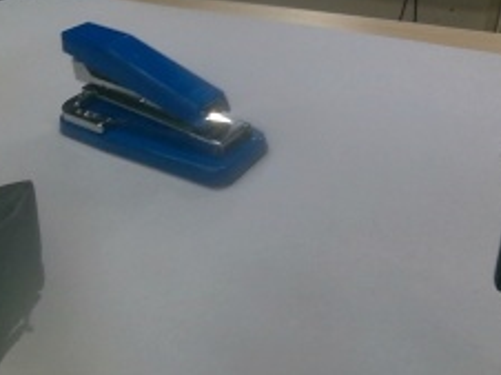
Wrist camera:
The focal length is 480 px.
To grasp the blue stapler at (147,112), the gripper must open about 5.8 cm.
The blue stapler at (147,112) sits 27.3 cm from the camera.
